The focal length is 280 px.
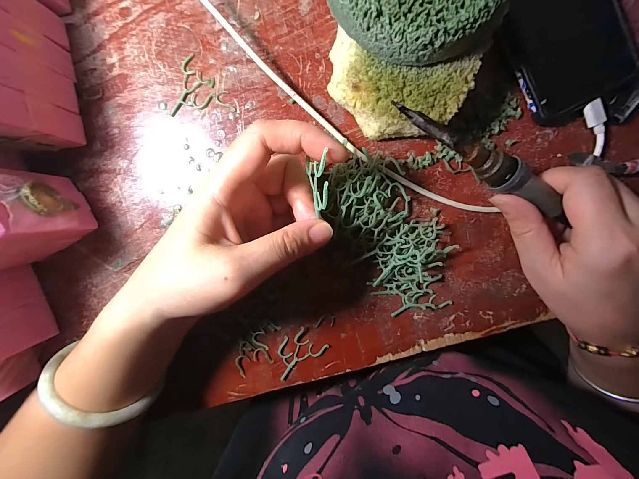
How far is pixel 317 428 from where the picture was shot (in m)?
0.214

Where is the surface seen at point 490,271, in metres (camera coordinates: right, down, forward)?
(0.137, 0.025, 0.226)

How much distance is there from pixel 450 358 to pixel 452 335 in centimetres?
3.8

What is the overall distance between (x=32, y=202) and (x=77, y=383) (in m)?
0.112

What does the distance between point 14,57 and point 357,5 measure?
0.202 metres

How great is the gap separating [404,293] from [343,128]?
0.448 ft

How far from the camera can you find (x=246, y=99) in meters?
0.211

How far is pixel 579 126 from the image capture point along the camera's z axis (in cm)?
21.2

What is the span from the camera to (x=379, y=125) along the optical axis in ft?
0.635

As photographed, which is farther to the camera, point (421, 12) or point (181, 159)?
point (181, 159)

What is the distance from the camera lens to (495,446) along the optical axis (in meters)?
0.185

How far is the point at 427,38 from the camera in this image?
148 millimetres

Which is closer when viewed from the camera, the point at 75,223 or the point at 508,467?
the point at 508,467

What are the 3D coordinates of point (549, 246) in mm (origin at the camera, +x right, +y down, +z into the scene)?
(150, 4, 185)

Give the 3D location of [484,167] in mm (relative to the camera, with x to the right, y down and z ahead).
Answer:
(100, -44, 172)

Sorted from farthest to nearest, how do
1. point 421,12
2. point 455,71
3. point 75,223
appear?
1. point 75,223
2. point 455,71
3. point 421,12

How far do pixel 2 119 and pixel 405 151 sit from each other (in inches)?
9.72

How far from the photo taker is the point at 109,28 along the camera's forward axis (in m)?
0.207

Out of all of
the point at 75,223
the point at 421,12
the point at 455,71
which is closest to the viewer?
the point at 421,12

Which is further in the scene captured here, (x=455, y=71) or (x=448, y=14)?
(x=455, y=71)

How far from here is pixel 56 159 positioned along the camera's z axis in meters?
0.242

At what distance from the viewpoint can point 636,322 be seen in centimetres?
17.8

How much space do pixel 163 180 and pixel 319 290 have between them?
0.150 meters
